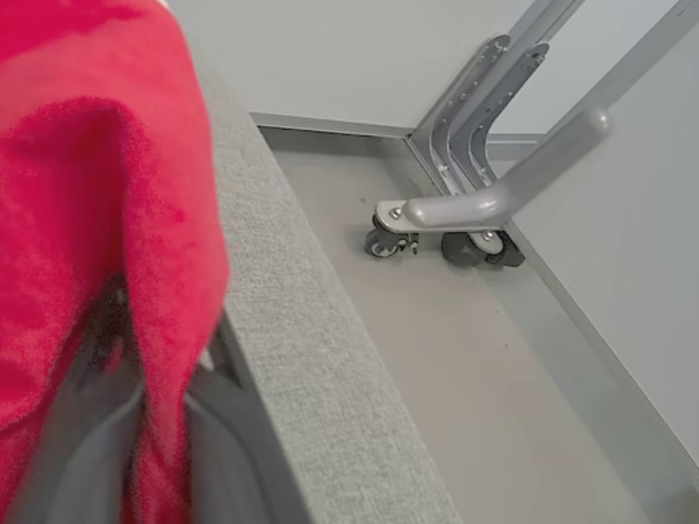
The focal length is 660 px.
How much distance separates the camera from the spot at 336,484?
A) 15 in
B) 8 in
B
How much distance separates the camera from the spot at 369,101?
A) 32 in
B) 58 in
A
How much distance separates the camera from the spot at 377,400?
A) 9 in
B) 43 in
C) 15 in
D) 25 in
A
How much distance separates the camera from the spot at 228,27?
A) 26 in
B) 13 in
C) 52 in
A
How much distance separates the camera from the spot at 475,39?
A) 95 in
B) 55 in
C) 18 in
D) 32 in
D
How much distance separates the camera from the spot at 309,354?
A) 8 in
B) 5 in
A
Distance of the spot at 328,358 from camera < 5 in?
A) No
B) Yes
A
